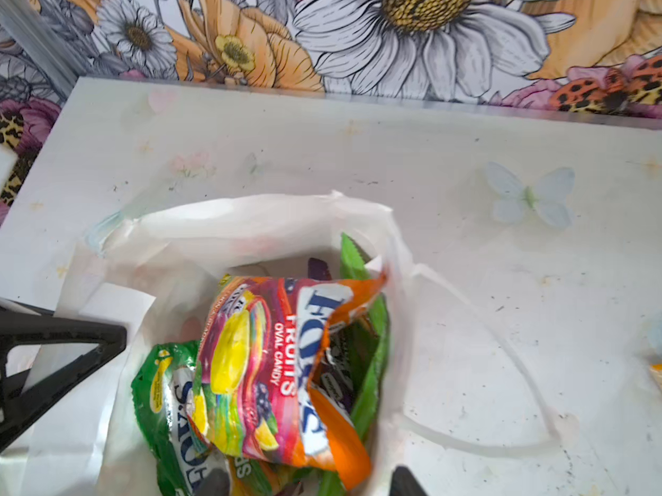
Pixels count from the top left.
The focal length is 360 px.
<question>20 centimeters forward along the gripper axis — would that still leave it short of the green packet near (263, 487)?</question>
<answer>No</answer>
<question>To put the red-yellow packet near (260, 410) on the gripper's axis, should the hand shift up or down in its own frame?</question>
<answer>Down</answer>
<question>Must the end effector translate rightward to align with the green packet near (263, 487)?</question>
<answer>No</answer>
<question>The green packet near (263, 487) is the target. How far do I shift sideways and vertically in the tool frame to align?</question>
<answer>2.8 centimeters to the left and 13.6 centimeters down</answer>
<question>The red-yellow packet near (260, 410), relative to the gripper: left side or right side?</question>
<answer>Left</answer>
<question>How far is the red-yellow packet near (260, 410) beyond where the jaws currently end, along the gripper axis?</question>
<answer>9.4 centimeters</answer>
